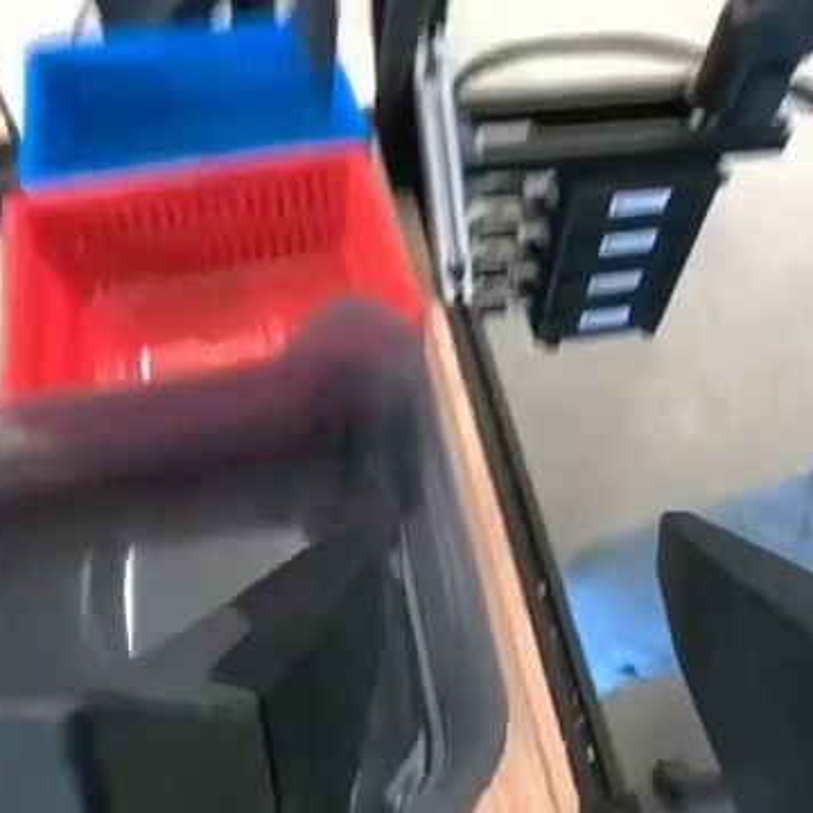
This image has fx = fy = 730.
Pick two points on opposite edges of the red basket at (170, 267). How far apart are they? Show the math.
Physical span ≈ 16.0 cm
Opposite edges: (5, 300), (400, 239)
Span in pixels = √((400 − 5)² + (300 − 239)²) = 400 px
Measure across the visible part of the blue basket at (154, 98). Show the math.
Physical span ≈ 16.0 cm
Opposite edges: (25, 117), (343, 71)
Span in pixels = √((343 − 25)² + (117 − 71)²) = 321 px
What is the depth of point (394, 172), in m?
0.482
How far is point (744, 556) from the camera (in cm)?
8.7
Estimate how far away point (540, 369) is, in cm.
151.9
